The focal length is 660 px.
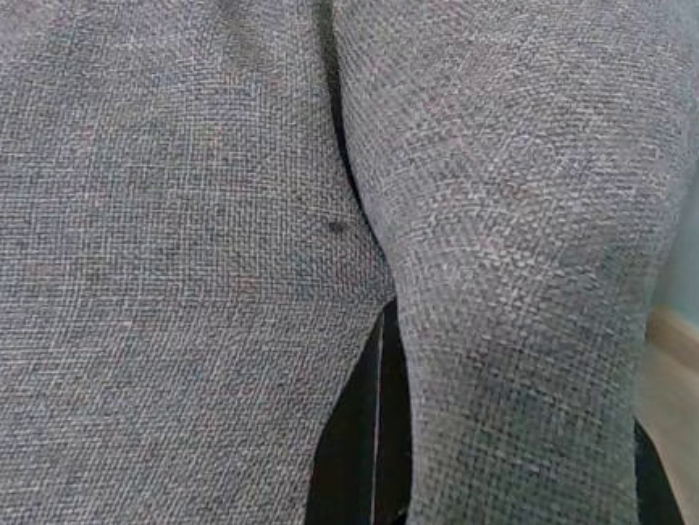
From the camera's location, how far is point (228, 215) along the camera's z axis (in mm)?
106

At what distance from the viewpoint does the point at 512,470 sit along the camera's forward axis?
61 millimetres

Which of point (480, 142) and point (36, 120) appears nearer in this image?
point (480, 142)

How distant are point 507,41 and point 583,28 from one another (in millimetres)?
11

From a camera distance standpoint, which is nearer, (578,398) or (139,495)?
(578,398)

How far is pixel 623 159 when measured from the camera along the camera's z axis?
0.238ft

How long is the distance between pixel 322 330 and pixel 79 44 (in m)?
0.066

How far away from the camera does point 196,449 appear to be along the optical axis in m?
0.094

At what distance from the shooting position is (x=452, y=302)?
0.219ft

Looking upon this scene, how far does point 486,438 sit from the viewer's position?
0.062 meters

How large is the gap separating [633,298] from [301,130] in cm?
6.4

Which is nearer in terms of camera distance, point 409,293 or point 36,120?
point 409,293

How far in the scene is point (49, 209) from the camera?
0.106 meters

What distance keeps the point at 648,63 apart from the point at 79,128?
3.49 inches

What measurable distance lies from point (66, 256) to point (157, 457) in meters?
0.034

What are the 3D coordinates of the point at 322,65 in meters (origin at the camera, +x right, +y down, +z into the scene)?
(-0.005, -0.035, 0.113)

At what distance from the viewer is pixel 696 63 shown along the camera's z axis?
0.301 ft

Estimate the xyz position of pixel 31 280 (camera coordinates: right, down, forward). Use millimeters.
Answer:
(-47, 2, 103)

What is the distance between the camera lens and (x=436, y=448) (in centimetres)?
6.4

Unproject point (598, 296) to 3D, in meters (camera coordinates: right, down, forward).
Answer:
(0.025, 0.003, 0.064)

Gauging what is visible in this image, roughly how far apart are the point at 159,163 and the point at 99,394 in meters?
0.037
